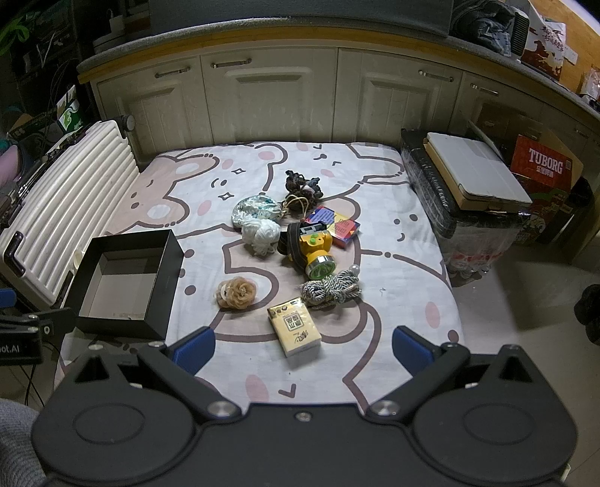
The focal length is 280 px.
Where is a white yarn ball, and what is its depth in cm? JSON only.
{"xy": [261, 234], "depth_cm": 46.4}
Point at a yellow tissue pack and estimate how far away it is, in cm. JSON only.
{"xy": [294, 327], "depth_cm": 38.1}
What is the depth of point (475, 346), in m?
0.551
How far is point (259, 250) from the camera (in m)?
0.483
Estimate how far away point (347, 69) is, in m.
0.583
